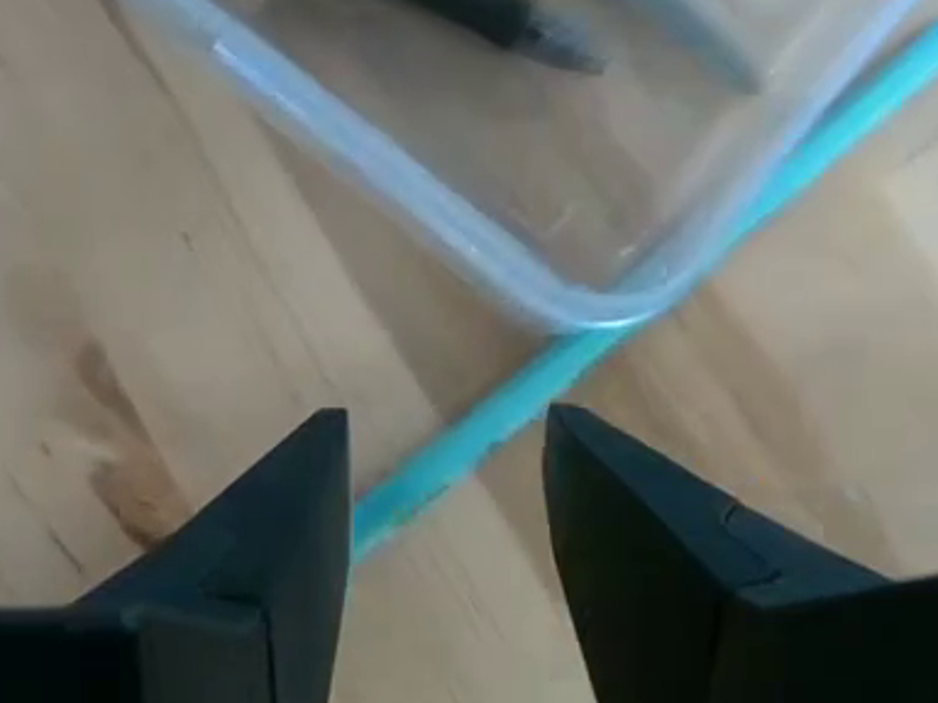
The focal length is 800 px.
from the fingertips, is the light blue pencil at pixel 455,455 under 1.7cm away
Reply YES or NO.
NO.

